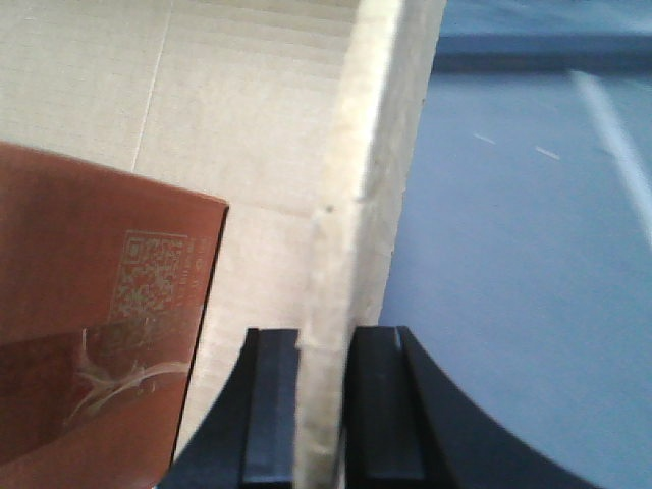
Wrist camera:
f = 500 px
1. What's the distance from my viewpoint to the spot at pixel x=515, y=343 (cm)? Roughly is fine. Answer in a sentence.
The depth of the spot at pixel x=515, y=343 is 55 centimetres.
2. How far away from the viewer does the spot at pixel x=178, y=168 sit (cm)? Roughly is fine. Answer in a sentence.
From the viewpoint of this photo, the spot at pixel x=178, y=168 is 28 centimetres away.
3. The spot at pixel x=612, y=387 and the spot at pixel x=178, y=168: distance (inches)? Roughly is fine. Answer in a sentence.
The distance of the spot at pixel x=612, y=387 from the spot at pixel x=178, y=168 is about 19 inches.
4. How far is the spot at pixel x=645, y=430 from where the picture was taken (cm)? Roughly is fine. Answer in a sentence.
The spot at pixel x=645, y=430 is at a depth of 49 centimetres.
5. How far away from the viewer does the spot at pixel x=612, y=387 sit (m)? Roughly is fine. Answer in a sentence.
The spot at pixel x=612, y=387 is at a depth of 0.51 metres.
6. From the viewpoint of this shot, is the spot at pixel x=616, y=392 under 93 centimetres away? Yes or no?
Yes.
